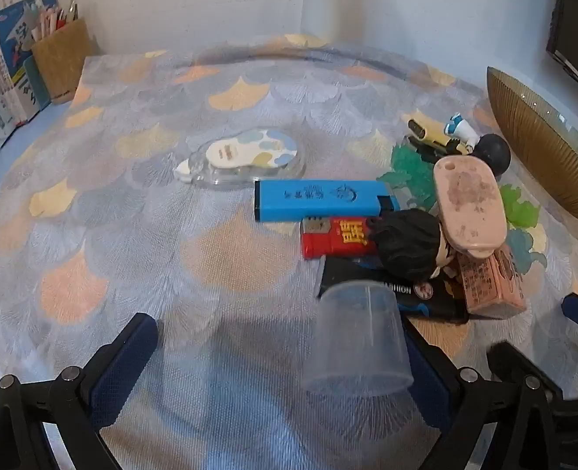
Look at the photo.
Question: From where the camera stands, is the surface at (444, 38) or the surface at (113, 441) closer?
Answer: The surface at (113, 441).

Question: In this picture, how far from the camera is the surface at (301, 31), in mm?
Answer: Approx. 257 mm.

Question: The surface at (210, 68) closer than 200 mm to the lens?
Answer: Nope.

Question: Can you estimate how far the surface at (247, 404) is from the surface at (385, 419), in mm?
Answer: Approx. 59 mm.

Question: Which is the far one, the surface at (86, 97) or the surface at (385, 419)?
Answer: The surface at (86, 97).

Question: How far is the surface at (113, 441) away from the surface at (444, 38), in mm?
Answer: Approx. 546 mm.

